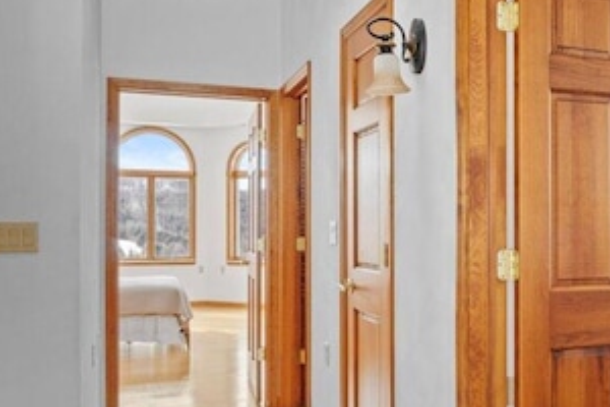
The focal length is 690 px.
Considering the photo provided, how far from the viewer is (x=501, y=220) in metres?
2.04

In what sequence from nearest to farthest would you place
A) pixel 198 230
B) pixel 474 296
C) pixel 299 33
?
pixel 474 296 < pixel 299 33 < pixel 198 230

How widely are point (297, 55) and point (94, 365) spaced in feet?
7.11

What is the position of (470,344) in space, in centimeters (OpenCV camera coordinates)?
(50, 43, 204)

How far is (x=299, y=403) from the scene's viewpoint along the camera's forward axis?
4.83 metres

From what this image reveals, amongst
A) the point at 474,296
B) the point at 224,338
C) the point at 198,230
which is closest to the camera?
the point at 474,296

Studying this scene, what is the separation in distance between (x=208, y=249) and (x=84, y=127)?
800 centimetres

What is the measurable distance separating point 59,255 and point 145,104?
6.92m

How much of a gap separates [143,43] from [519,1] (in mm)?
3284

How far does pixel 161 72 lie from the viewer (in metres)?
4.83

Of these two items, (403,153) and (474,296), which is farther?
(403,153)

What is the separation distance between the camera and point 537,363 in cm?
201

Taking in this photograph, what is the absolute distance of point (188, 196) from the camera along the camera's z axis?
1122 centimetres

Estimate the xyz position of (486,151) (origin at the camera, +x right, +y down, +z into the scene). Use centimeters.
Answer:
(55, -16, 205)

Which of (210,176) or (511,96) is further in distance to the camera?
(210,176)

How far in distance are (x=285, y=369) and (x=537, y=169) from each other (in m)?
3.14

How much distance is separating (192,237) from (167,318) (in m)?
4.05

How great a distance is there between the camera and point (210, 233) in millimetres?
11223

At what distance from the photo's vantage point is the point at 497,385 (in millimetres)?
2027

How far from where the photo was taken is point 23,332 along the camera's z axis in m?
2.97

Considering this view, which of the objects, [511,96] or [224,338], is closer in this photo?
[511,96]

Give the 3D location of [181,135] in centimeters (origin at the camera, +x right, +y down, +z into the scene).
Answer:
(-182, -104, 1129)

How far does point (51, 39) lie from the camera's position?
303 cm
